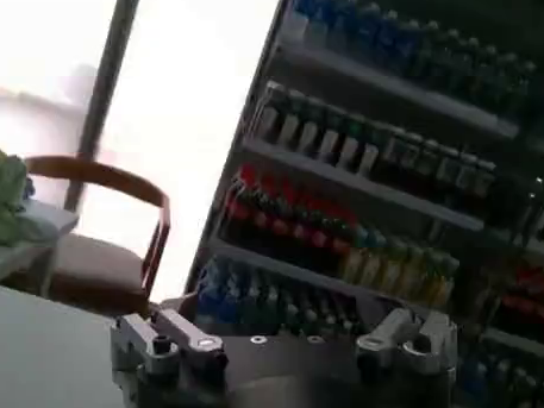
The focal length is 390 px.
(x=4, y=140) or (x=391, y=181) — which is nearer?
(x=391, y=181)

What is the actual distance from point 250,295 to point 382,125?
72.9 centimetres

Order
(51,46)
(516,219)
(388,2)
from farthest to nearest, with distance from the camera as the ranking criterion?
1. (51,46)
2. (388,2)
3. (516,219)

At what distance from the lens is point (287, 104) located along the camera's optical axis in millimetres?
1291

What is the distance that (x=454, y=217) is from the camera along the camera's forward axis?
54.19 inches

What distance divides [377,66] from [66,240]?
1273 mm

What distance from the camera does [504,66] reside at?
137.1 cm

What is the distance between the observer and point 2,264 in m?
0.603

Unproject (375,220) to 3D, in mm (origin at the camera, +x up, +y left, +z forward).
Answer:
(-71, -440, 1694)

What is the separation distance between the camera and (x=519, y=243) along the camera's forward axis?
1.291 m

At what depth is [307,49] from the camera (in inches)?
49.08

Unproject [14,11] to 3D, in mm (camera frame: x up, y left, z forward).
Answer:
(835, 1113, 1643)

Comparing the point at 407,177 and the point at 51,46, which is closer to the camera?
the point at 407,177

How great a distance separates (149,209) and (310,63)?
100.7 cm

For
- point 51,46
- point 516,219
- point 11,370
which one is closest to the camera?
point 11,370

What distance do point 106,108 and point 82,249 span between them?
0.701 m

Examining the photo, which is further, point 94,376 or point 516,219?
point 516,219

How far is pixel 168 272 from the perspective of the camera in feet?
6.285

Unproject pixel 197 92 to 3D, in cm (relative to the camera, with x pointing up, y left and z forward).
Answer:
(51.1, 34.3, 178.3)

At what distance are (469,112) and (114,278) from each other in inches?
51.53

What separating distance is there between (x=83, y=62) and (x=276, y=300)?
1.339m

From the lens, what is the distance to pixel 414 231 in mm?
1735

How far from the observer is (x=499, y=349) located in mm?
1628
